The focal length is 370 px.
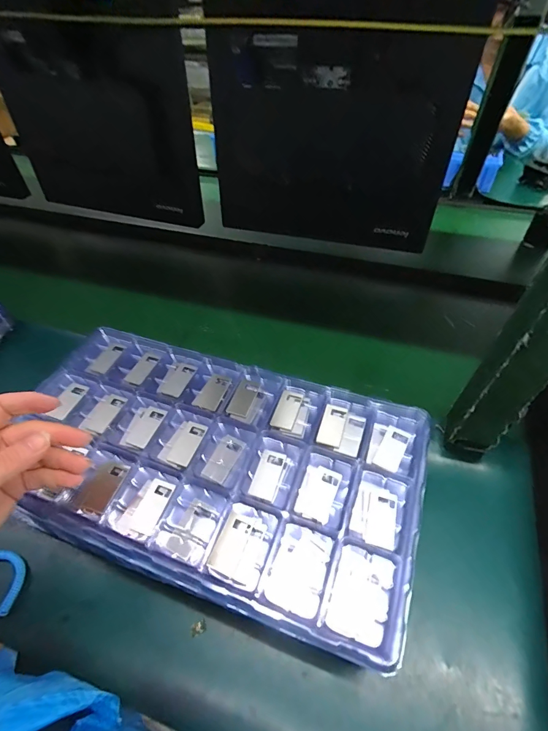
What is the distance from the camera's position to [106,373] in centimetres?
40.4

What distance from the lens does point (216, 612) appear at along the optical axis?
1.139 ft

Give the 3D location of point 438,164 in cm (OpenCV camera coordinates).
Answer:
(24.4, -29.8, 54.4)

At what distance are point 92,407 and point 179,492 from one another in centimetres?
13.9

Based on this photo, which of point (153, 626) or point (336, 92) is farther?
point (336, 92)

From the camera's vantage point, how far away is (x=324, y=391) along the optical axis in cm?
37.2

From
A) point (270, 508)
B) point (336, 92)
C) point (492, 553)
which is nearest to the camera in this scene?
point (270, 508)

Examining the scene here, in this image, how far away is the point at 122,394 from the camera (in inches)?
15.08

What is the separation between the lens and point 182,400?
0.377m

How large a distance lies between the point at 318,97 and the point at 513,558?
621mm

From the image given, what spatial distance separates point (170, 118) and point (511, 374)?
0.667 meters

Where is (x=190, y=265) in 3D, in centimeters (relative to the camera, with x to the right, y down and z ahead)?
(-18.5, -22.1, 81.2)

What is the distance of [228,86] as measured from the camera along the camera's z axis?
1.810 ft

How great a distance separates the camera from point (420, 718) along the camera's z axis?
0.300m

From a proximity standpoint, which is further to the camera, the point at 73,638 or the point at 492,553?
the point at 492,553

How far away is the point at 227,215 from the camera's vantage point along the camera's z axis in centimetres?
69.6

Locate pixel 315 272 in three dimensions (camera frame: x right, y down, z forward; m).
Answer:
(0.081, -0.178, 0.705)

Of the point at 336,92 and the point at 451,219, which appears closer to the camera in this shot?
the point at 336,92

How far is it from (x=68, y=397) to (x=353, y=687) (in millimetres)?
379

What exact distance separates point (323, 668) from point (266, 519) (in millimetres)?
148

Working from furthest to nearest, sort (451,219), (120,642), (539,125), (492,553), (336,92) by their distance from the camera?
(539,125) → (451,219) → (336,92) → (492,553) → (120,642)

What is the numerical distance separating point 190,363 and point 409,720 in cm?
37.2

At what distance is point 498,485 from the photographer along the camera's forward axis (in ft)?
1.336
